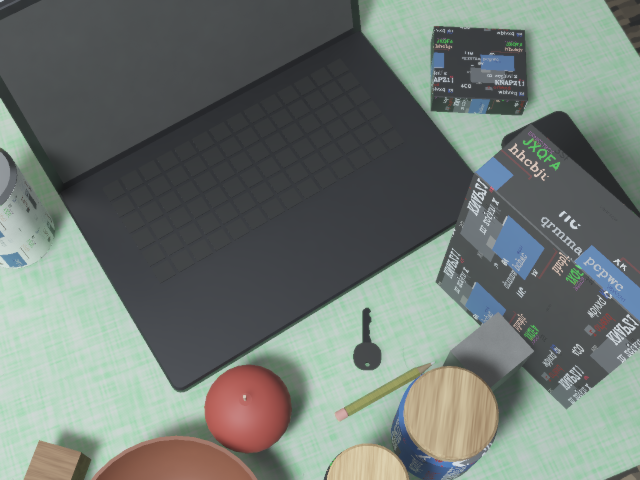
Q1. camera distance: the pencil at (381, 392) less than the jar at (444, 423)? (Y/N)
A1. N

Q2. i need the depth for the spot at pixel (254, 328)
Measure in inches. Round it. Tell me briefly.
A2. It's about 31in away.

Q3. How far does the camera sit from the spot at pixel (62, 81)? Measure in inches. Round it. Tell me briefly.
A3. Around 29in.

